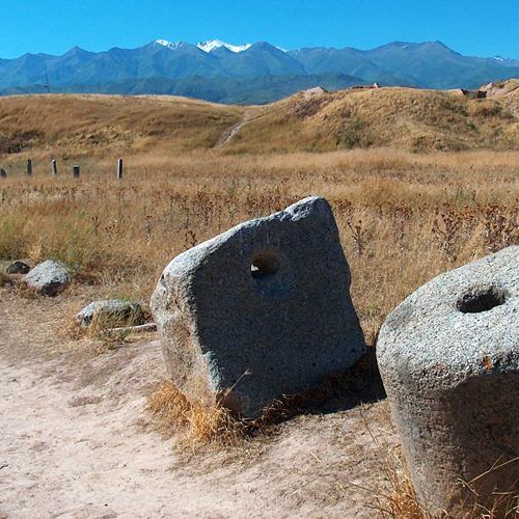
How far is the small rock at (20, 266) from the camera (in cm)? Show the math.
Edges: (6, 268), (31, 268)
True size ≈ 33.3 cm
Apparent size = 31 - 6 = 25 px
Focal length ≈ 700 px
Depth = focal length × true size / apparent size = 700 × 33.3 / 25 = 932.4 cm
